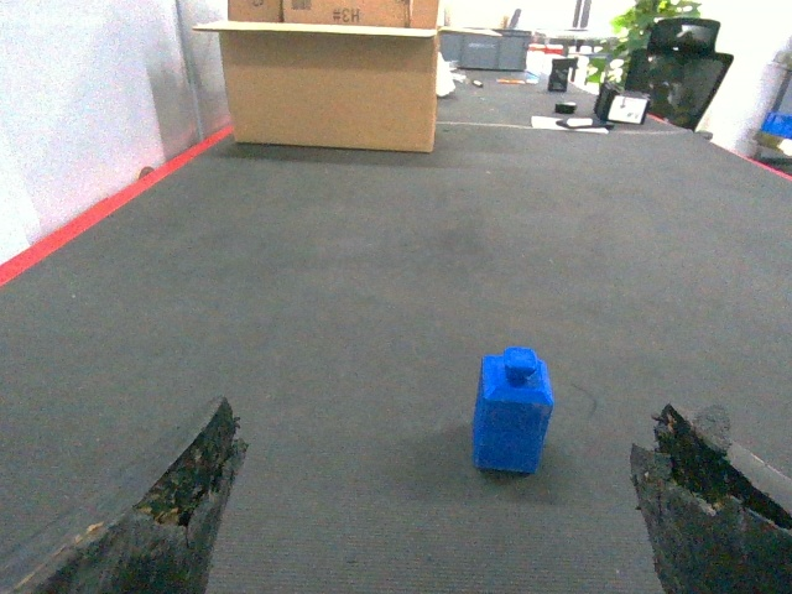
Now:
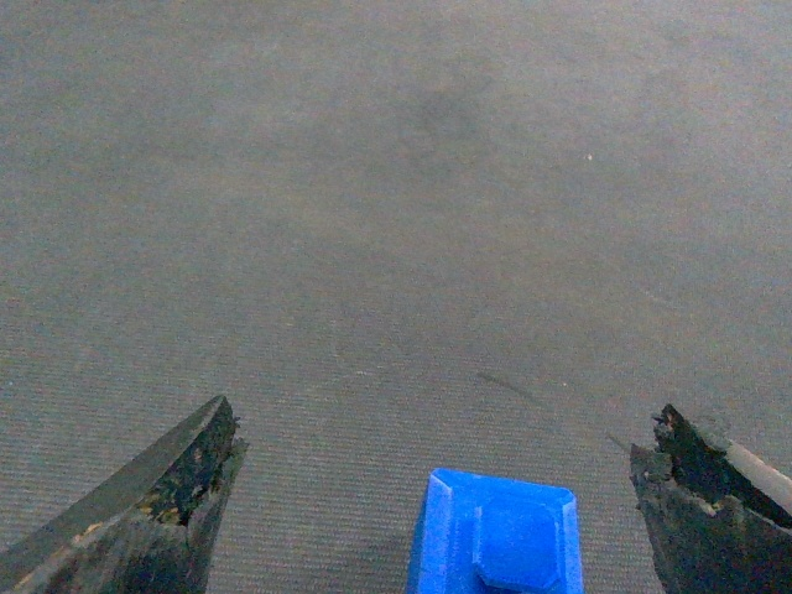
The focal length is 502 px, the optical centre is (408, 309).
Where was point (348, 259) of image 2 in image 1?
[415, 313]
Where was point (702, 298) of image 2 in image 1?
[623, 326]
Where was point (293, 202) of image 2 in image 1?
[376, 288]
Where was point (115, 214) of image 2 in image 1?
[274, 296]
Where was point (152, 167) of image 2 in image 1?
[287, 273]
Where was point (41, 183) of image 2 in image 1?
[226, 283]
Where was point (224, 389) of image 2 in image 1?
[361, 369]
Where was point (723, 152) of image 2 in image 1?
[637, 255]
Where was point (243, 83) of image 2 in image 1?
[327, 229]
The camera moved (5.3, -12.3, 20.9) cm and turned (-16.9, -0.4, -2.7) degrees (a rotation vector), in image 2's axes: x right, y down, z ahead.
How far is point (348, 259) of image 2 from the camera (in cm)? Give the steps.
Same point in image 1: (415, 313)
Lens distortion: small
Without the rotation = (415, 313) rotated by (16.9, 0.4, 2.7) degrees = (422, 161)
Disparity in y = 161 - 259 = -98 px
Pixels from centre = 161 - 309 = -148 px
Depth = (focal length * move down - pixels from centre * move ahead) / disparity = (502 * (-12.3) - (-148) * 20.9) / (-98) = (-6174.6 - (-3093.2)) / (-98) = -3081.4 / (-98) = 31.4 cm
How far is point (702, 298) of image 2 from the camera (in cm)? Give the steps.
Same point in image 1: (623, 326)
Lens distortion: small
Without the rotation = (623, 326) rotated by (16.9, 0.4, 2.7) degrees = (637, 186)
Disparity in y = 186 - 298 = -112 px
Pixels from centre = 186 - 309 = -123 px
Depth = (focal length * move down - pixels from centre * move ahead) / disparity = (502 * (-12.3) - (-123) * 20.9) / (-112) = (-6174.6 - (-2570.7)) / (-112) = -3603.9 / (-112) = 32.2 cm
